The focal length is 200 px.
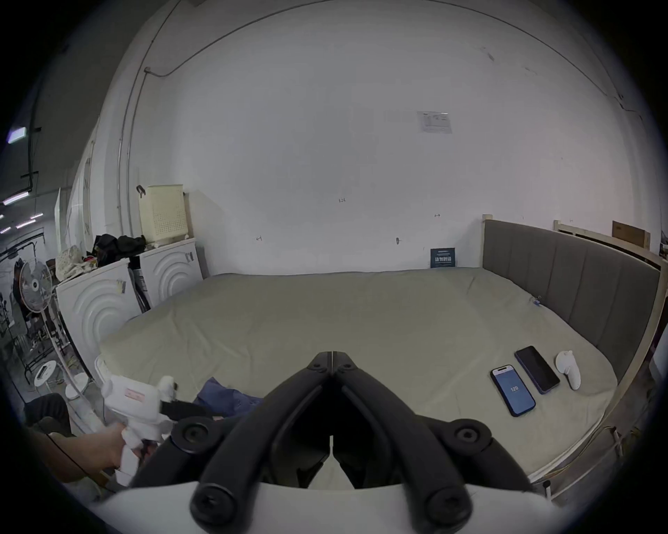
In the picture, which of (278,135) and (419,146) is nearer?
(419,146)

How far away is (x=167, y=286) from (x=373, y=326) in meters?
1.392

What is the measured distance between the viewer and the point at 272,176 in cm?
123.6

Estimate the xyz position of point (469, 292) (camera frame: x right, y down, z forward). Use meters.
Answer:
(0.596, 0.113, 0.740)

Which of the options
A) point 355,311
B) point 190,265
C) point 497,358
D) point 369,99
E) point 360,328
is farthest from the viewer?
point 190,265

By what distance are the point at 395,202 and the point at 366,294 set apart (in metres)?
0.633

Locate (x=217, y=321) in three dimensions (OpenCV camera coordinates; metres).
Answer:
(-0.485, 0.226, 0.713)

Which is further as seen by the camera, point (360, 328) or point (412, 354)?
point (360, 328)

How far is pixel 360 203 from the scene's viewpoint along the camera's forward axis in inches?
47.02

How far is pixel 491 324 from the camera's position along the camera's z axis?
1.643 ft

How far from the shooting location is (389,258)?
4.119 ft

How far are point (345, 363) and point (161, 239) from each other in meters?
1.726

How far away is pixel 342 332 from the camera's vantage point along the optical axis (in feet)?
2.021

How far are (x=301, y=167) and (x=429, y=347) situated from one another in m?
1.231

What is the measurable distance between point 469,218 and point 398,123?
0.770 m

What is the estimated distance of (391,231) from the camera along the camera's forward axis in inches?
47.59

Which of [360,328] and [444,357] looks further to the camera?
[360,328]

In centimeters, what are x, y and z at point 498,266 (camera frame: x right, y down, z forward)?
(89.7, -0.7, 83.6)

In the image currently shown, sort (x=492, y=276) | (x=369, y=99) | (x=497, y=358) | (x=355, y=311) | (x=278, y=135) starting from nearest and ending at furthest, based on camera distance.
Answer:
(x=497, y=358), (x=355, y=311), (x=492, y=276), (x=369, y=99), (x=278, y=135)

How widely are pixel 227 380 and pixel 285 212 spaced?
3.632 ft

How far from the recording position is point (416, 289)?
87.5 centimetres

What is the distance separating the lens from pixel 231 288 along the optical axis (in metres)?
1.110

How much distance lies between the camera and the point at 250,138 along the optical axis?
1174mm
